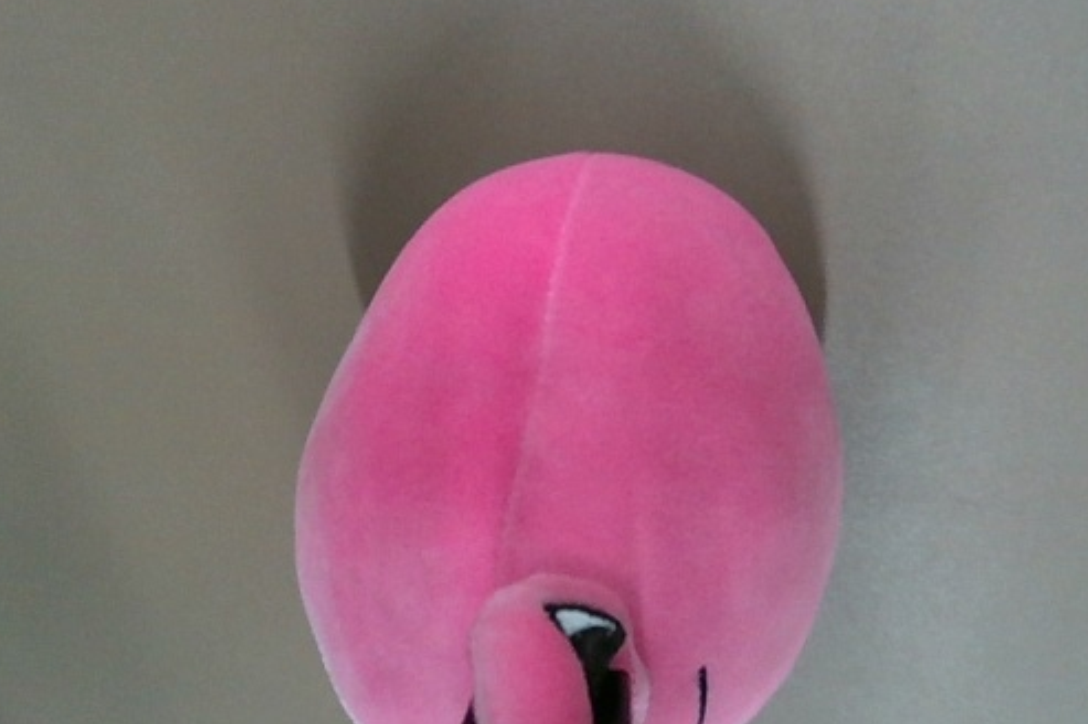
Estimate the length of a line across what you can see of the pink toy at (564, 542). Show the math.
Real span ≈ 12.0 cm
Edges: (340, 365), (764, 700)
Span in the image = √((764 − 340)² + (700 − 365)²) = 540 px
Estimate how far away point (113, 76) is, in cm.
26.4
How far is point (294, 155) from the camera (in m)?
0.263
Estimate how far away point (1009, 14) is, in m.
0.200
